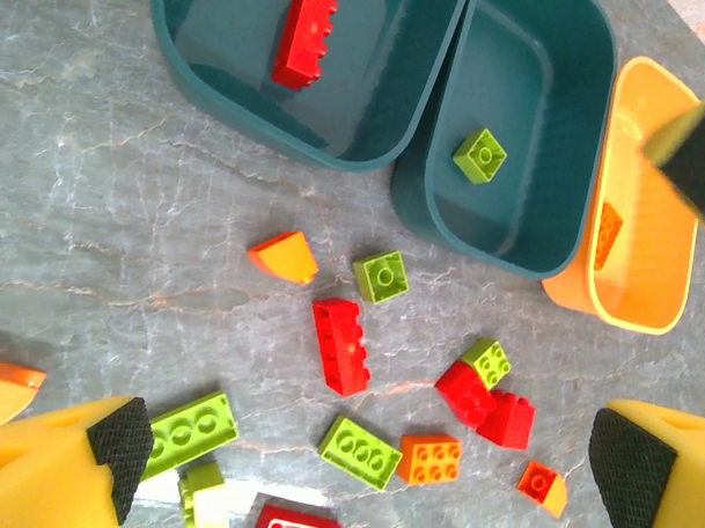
Question: From the jaws, how far left or right is the orange lego located at (431, 461)?
1: right by 49 millimetres
2: left by 49 millimetres
Answer: 1: right by 49 millimetres

Question: Sideways distance, fingertips to the red lego located at (296, 70)?
1: left by 48 millimetres
2: right by 48 millimetres
Answer: 1: left by 48 millimetres

Question: In the left-right direction, how far is the teal tub located at (530, 73) from the fingers?
1: right by 150 millimetres
2: left by 150 millimetres
Answer: 1: right by 150 millimetres

Question: would 400 millimetres of forward travel leave the gripper short of the red lego located at (296, 70)
1: Yes
2: No
Answer: 2: No

Question: As seen by the hand camera, should the hand move up or down to line up on the orange lego located at (431, 461)?
1: up
2: down
Answer: 2: down

